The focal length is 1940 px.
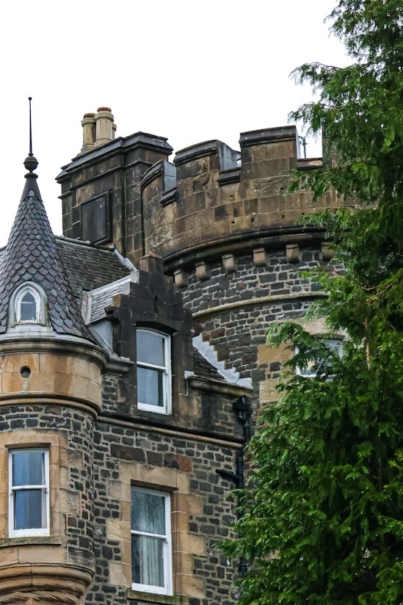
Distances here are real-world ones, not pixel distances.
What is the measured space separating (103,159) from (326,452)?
1601cm

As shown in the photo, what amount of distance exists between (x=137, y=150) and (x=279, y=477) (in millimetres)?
14744

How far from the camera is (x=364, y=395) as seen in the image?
68.5ft

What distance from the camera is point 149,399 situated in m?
30.5

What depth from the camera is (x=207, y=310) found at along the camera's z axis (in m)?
32.5

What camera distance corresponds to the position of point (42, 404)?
28.2 m

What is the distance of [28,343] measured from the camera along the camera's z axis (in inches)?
1110

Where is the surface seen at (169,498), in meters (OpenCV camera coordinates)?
(-0.50, 3.05, 30.23)

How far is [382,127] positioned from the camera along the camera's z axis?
21.7 metres

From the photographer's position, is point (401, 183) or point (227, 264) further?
point (227, 264)

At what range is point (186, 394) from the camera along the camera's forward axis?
3082 cm

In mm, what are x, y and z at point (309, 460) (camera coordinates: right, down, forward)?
(1198, 1756, 21566)

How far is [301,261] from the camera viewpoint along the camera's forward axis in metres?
32.1

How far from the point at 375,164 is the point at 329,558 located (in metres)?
4.51

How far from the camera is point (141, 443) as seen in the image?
29.9 m

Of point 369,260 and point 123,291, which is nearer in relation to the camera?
point 369,260

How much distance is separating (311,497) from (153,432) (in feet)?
30.2

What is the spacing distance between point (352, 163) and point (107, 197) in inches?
540

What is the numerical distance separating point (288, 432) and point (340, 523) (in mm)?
1435

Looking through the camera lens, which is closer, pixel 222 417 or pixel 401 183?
pixel 401 183

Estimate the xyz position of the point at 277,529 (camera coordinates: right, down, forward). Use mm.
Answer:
(836, 2513, 21469)
